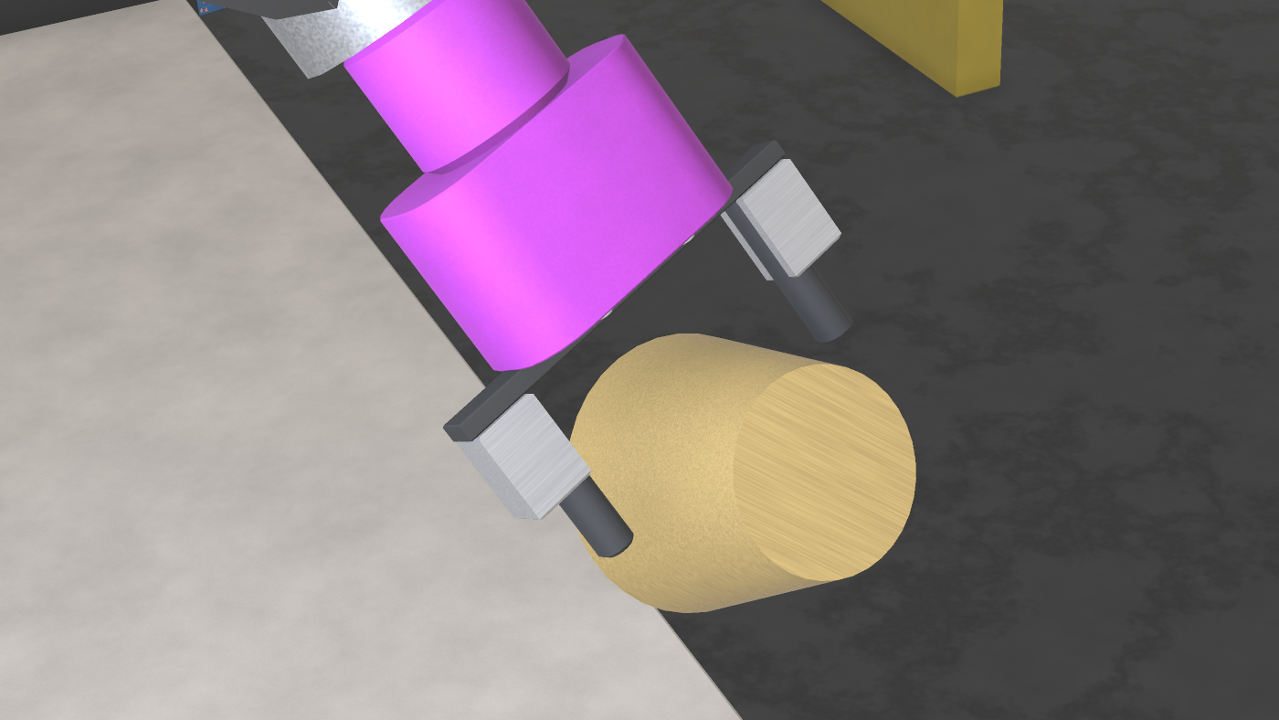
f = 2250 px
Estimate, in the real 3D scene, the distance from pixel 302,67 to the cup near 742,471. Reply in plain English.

Just about 16.3 centimeters.

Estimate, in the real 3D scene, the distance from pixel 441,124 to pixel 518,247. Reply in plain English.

Just about 3.9 centimeters.

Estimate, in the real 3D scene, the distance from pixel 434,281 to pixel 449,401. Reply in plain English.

Just about 69.1 centimeters.

